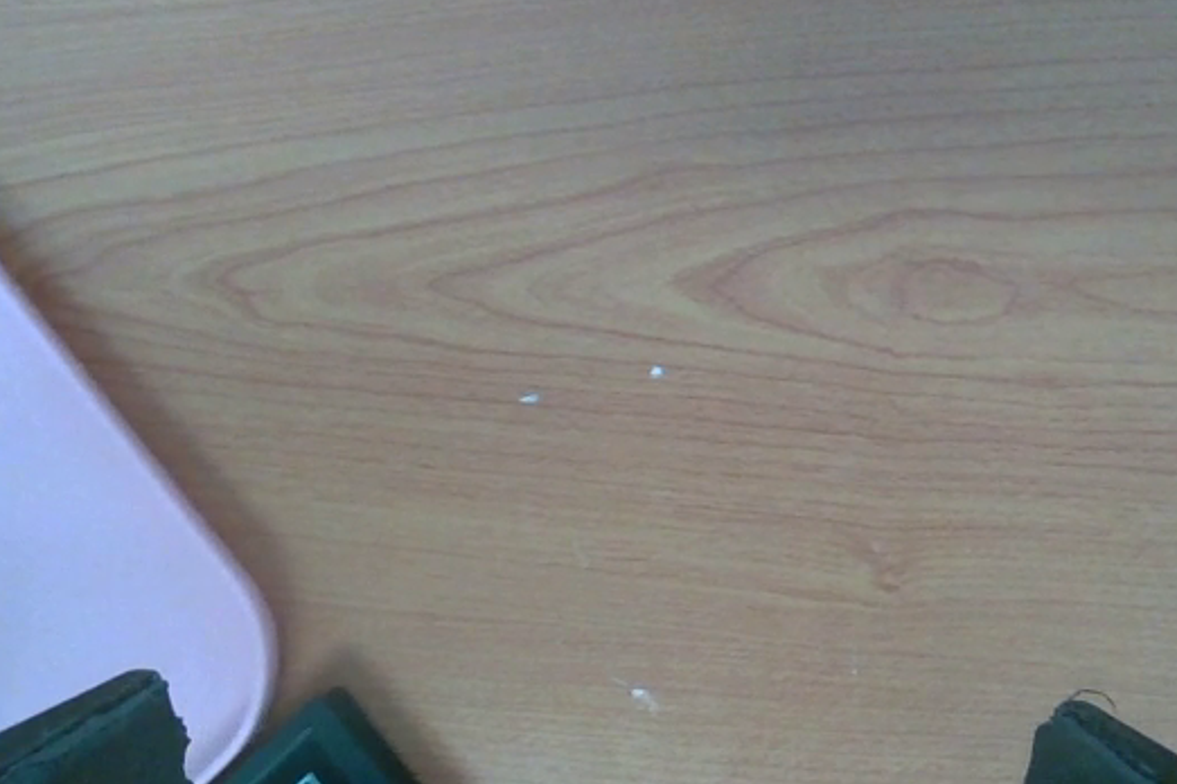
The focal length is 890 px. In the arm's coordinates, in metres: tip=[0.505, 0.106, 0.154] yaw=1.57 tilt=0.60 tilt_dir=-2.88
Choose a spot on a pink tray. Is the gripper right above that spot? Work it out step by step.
Pink tray: at (48, 564)
Where the gripper would land: (711, 626)
Gap right in the picture ~ -0.196 m
Gap up in the picture ~ 0.014 m
Picture right, in the arm's axes = (cos(yaw), sin(yaw)) = (cos(1.57), sin(1.57)) = (0.001, 1.000)
Picture up, in the arm's axes = (-sin(yaw), cos(yaw)) = (-1.000, 0.001)
Move = gap right * picture right + gap up * picture up = -0.196 * (0.001, 1.000) + 0.014 * (-1.000, 0.001) = (-0.014, -0.196) m
Goal = tip + move = (0.505, 0.106) + (-0.014, -0.196) = (0.491, -0.090) m
Length of the move = sqrt((-0.014)**2 + (-0.196)**2) = 0.196 m
Lined up (within 0.02 m)? 0.196 >= 0.02, so no
